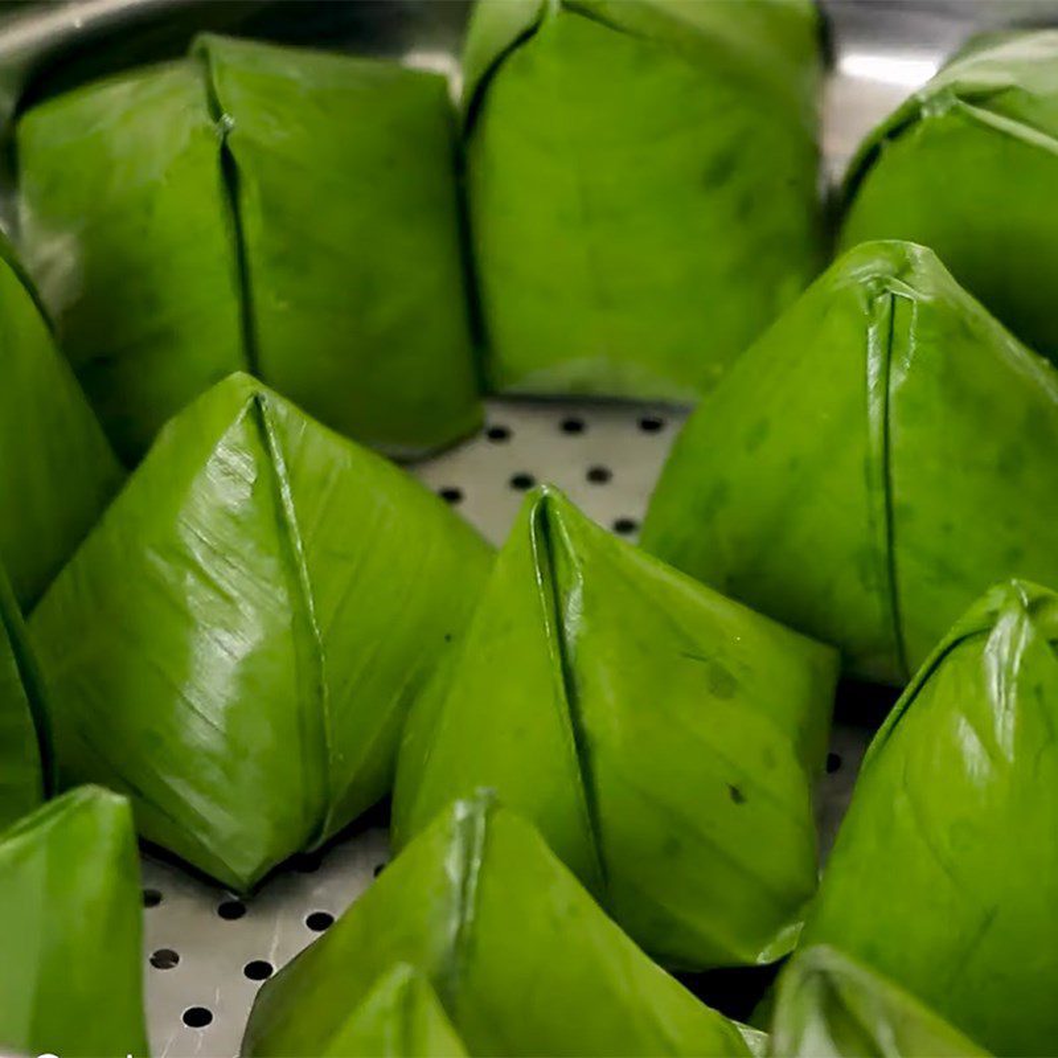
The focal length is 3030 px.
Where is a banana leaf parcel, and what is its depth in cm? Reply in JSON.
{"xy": [253, 632], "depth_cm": 41.4}
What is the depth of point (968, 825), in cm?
36.7
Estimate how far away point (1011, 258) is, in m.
0.447
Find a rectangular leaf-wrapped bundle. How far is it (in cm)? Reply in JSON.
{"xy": [255, 240], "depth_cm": 45.4}
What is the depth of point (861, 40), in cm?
50.9
